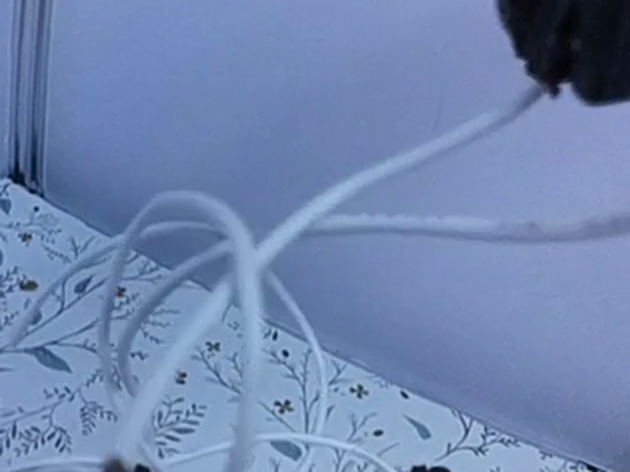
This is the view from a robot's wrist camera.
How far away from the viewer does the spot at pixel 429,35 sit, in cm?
Roughly 42.3 cm.
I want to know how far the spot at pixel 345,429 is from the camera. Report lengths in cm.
41.8 cm from the camera.
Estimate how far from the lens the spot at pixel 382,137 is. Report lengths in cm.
Close to 46.9 cm.
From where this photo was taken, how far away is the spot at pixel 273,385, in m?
About 0.440 m from the camera.
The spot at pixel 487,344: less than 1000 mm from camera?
yes
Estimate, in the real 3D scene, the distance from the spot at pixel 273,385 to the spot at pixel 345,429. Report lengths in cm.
It's about 6.2 cm.
